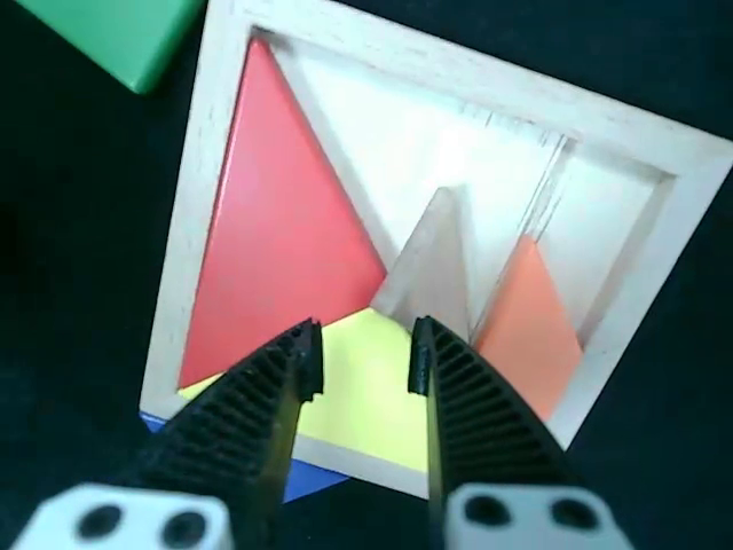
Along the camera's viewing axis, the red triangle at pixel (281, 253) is 0.138 m out.
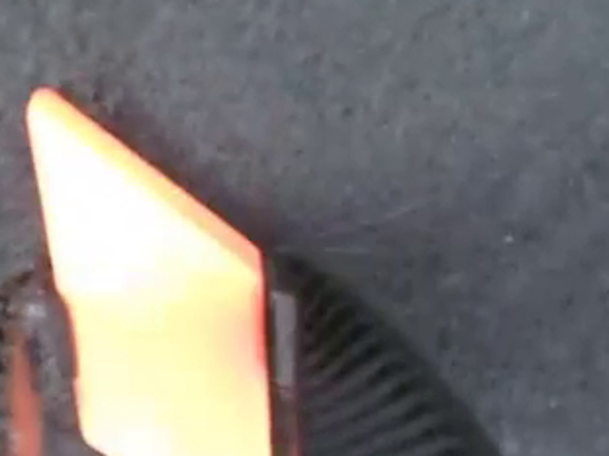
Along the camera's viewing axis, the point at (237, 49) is 0.100 m out.
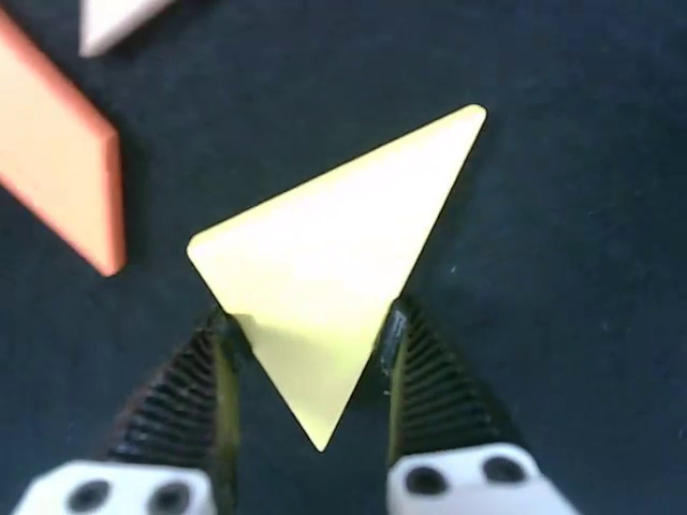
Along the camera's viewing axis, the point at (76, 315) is 0.131 m out.
